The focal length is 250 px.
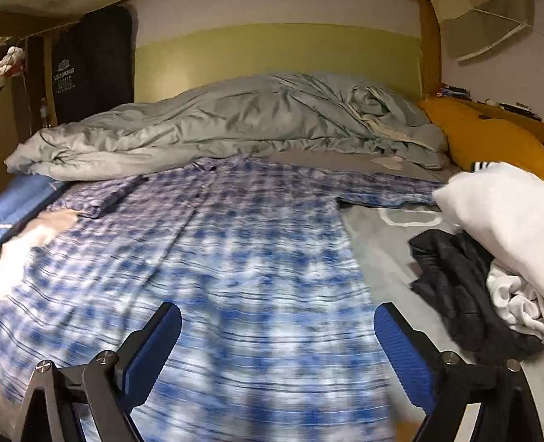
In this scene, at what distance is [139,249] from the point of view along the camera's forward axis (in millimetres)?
389

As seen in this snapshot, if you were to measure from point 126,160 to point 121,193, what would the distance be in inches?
8.24

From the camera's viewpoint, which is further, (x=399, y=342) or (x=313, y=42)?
(x=313, y=42)

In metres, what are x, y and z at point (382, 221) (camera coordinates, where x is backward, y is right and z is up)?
(-0.426, 0.198, 0.001)

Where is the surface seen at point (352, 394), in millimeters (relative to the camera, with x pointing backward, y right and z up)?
(-164, 66, -142)

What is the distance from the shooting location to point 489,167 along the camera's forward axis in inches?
8.40

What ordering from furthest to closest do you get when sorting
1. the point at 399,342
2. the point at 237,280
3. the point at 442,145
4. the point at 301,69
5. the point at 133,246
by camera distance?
the point at 301,69 → the point at 442,145 → the point at 133,246 → the point at 237,280 → the point at 399,342

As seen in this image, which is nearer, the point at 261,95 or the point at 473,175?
the point at 473,175

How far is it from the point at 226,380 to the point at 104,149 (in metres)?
0.880

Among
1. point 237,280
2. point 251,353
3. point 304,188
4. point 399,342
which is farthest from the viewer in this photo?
point 304,188

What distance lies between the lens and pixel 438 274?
23.9 centimetres

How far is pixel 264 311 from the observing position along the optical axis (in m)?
0.265

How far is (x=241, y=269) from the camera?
34.2 cm

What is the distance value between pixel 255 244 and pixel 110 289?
0.760 ft

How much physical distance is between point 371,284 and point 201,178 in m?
0.522

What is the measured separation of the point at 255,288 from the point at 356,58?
3.960 feet

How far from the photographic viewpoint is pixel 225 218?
47.3 cm

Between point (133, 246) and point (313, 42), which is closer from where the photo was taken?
point (133, 246)

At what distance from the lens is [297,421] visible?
15.1 centimetres

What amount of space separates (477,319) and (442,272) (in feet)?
0.264

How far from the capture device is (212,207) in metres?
0.513

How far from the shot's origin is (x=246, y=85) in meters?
0.929

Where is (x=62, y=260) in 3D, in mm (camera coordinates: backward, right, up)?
(-356, -402, -69)
